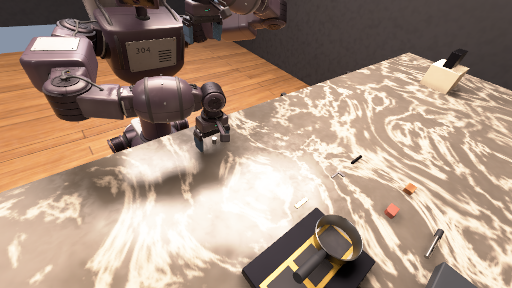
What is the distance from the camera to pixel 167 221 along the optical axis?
56.2 centimetres

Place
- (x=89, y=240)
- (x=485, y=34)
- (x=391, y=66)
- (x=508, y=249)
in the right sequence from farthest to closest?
1. (x=485, y=34)
2. (x=391, y=66)
3. (x=508, y=249)
4. (x=89, y=240)

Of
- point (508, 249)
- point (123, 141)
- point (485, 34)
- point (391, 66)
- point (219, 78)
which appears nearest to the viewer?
point (508, 249)

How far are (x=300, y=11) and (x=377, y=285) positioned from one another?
3.462 metres

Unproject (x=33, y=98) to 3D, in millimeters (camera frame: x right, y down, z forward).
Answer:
(-2365, -484, 2408)

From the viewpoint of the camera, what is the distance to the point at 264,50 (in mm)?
3977

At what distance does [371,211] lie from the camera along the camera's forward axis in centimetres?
66.6

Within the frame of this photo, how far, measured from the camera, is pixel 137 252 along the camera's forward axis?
0.500 meters

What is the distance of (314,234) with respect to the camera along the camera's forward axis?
53.7cm

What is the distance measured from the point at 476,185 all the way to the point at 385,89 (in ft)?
2.306

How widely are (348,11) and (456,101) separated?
1903 millimetres

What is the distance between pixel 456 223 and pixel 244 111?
0.803 metres

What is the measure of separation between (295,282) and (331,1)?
3231 millimetres

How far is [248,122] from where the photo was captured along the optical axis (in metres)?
0.913

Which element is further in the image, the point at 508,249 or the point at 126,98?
the point at 508,249

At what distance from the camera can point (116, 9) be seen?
2.868ft

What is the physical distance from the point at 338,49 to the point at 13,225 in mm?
3263

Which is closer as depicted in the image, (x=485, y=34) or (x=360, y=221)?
(x=360, y=221)

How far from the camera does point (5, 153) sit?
184.4 cm

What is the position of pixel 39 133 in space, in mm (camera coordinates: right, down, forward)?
(-1961, -95, 2053)

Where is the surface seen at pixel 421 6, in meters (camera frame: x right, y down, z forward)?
(1.596, -1.326, 2.185)

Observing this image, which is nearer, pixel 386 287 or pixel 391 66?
pixel 386 287

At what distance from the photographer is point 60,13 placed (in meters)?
3.960
